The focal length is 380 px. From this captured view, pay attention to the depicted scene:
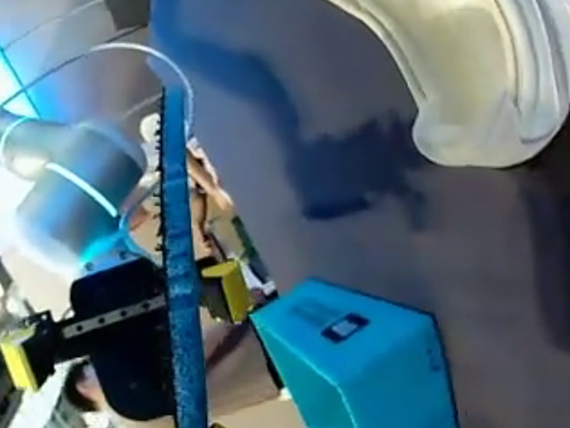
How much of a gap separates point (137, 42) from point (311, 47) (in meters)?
2.025

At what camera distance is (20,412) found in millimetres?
3779

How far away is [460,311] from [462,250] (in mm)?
77

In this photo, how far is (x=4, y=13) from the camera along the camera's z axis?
154.8 centimetres

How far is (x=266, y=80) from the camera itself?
497 mm

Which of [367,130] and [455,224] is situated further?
[367,130]

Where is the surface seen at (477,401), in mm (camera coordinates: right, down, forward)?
(242, 204, 375)

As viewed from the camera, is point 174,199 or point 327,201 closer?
point 174,199

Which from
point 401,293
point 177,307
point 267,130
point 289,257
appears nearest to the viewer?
point 177,307

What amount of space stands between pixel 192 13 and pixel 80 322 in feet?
1.766

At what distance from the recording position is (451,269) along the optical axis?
0.349 m

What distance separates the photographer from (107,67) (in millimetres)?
1930

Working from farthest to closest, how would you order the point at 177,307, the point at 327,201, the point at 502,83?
the point at 327,201
the point at 502,83
the point at 177,307

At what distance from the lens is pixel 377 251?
468 mm

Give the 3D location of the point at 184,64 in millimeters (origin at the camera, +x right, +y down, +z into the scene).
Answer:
(-192, -319, 738)

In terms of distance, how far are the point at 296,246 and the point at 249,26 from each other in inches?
16.21

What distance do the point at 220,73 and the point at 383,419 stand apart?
565 millimetres

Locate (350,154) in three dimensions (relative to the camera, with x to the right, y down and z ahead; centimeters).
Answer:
(7.5, -6.7, 42.1)

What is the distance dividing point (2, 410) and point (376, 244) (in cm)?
589.8

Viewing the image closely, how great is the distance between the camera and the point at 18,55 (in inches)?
61.47

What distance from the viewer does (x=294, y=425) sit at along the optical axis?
226.7cm

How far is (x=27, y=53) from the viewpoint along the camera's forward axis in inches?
62.77

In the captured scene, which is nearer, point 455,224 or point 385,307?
point 455,224
